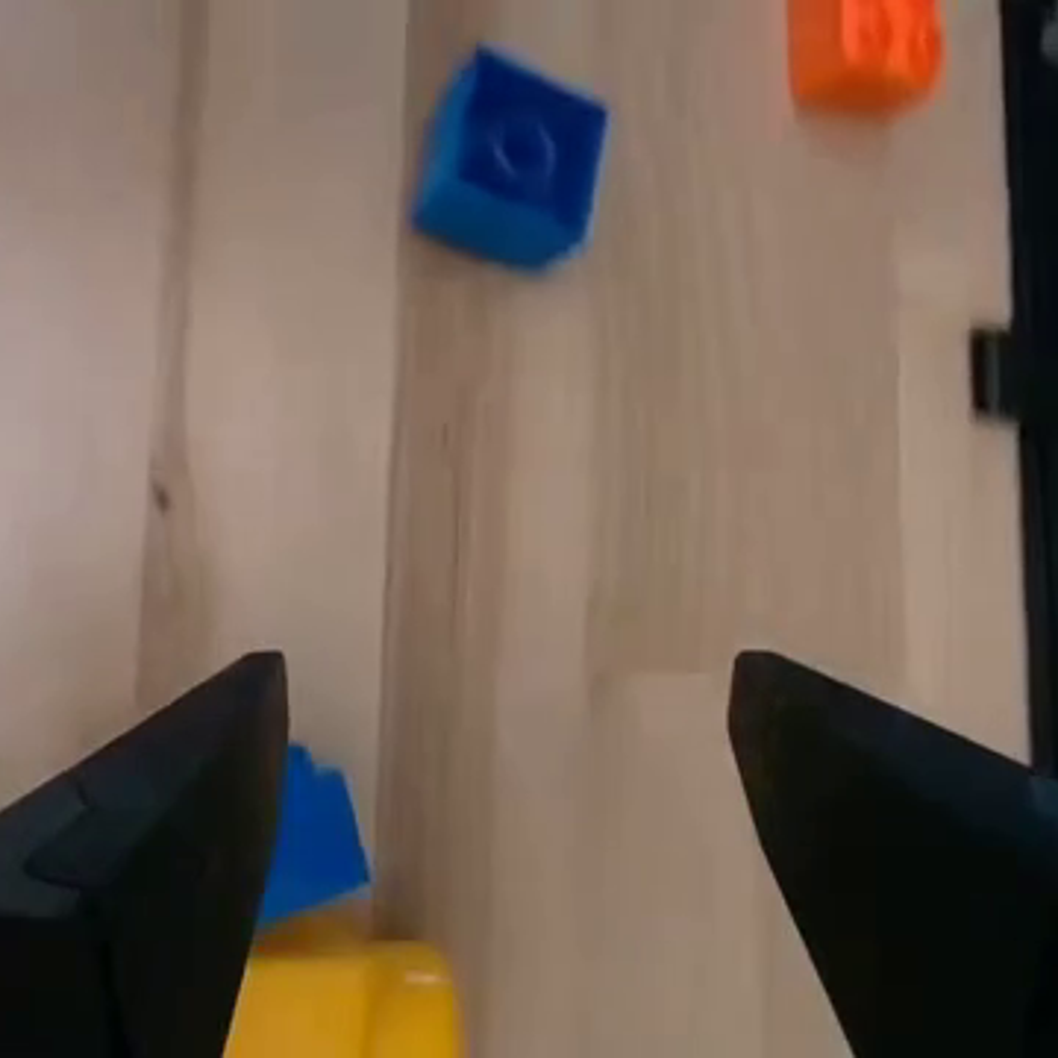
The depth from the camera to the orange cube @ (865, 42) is 23cm.
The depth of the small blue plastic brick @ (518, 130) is 19cm.
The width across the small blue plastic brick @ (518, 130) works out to 3cm.
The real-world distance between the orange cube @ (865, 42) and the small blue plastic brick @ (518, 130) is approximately 10cm.
